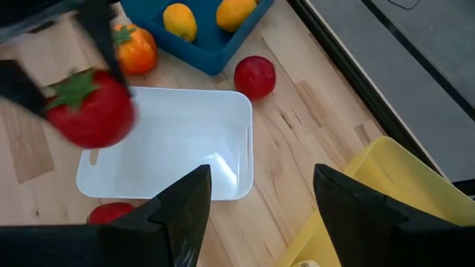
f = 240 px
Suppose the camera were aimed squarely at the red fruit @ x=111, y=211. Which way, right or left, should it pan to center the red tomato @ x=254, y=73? Right
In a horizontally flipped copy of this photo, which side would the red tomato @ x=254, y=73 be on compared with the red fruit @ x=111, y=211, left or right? Left
